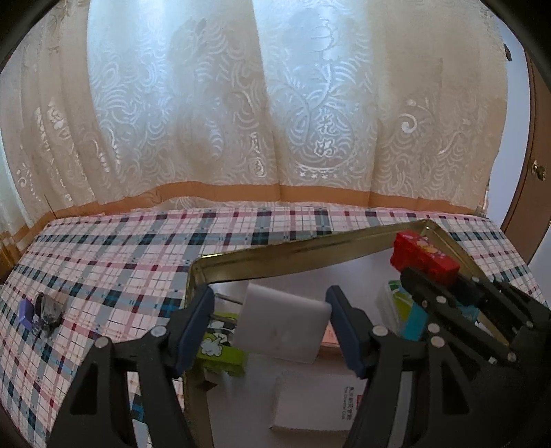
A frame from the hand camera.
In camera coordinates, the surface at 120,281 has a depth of 21.3 cm.
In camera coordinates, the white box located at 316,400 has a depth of 9.8 cm.
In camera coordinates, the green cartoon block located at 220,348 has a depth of 12.2 cm.
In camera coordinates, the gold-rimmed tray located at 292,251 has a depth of 19.5 cm.
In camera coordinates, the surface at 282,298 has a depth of 10.1 cm.
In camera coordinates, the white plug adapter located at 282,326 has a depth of 9.8 cm.
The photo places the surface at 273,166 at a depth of 29.6 cm.
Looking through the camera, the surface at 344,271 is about 21.3 cm away.
